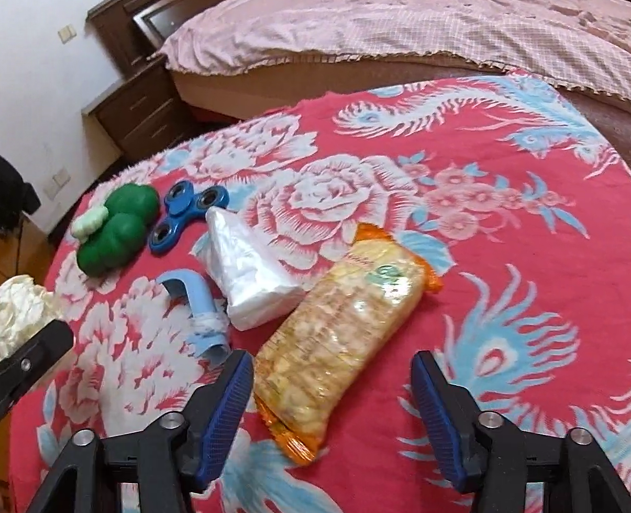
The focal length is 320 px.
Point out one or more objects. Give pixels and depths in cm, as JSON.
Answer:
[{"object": "orange snack packet", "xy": [342, 333], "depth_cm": 12.1}, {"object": "pink cover", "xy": [421, 13], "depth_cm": 54.9}, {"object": "white plastic wrapper", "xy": [248, 271], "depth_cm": 15.0}, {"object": "blue fidget spinner", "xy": [184, 215], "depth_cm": 22.9}, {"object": "green lobed toy", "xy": [116, 233], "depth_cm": 21.9}, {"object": "cloth", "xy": [551, 281], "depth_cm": 12.7}]

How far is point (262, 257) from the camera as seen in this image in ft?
0.514

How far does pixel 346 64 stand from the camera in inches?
25.07

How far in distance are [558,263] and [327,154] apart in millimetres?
170

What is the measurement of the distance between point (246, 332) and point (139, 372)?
79 millimetres

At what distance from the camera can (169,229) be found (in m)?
0.224

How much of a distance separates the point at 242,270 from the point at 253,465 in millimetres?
91

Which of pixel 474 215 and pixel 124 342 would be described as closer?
pixel 474 215

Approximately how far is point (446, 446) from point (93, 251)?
268mm

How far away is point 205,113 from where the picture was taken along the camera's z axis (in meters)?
1.333

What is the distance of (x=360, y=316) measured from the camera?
122 mm

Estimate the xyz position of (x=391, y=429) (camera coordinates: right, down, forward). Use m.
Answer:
(0.030, 0.070, 0.115)

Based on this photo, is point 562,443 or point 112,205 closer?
point 562,443

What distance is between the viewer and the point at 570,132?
179 millimetres

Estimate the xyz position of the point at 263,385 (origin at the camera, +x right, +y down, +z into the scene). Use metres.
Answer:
(-0.022, 0.053, 0.125)

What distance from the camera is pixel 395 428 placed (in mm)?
114

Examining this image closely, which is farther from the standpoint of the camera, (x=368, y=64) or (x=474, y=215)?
(x=368, y=64)

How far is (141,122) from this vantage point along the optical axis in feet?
4.208
